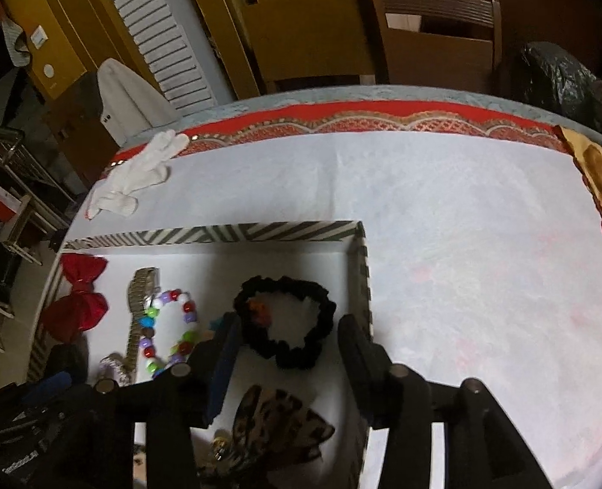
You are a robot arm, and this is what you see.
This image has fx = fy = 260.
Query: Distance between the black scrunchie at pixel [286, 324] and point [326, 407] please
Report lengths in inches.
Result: ~2.4 inches
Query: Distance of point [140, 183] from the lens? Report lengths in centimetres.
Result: ~29.2 centimetres
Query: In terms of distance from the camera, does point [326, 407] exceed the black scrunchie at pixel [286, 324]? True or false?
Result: False
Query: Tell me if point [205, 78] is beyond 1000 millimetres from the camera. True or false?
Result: False
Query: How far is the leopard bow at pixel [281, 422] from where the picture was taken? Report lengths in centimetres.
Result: ~10.4 centimetres
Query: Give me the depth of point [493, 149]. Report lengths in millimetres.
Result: ~219 millimetres
